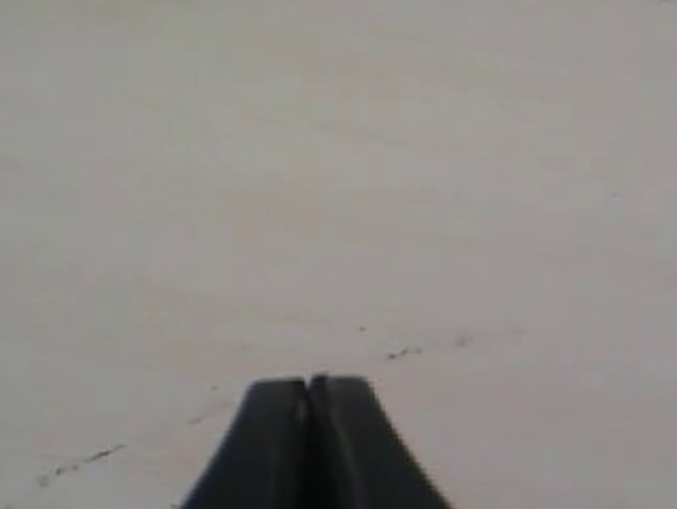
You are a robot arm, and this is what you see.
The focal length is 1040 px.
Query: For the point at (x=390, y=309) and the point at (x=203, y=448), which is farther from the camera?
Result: point at (x=390, y=309)
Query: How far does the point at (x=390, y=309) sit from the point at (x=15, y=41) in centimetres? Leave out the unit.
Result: 27.2
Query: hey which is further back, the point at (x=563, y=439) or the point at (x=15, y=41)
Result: point at (x=15, y=41)
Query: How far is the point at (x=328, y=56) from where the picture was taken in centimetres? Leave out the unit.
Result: 55.9
